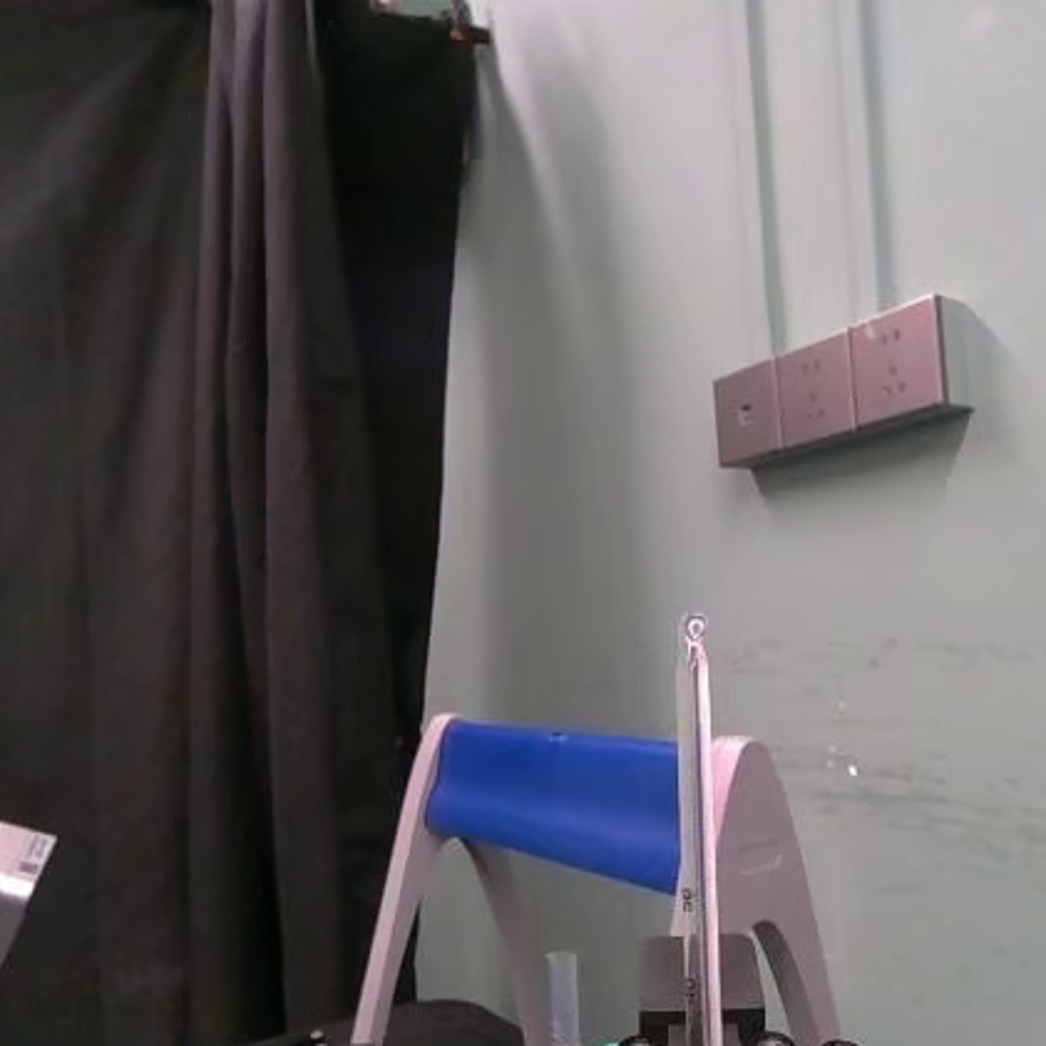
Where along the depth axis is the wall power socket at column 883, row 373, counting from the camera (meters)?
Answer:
about 0.78 m
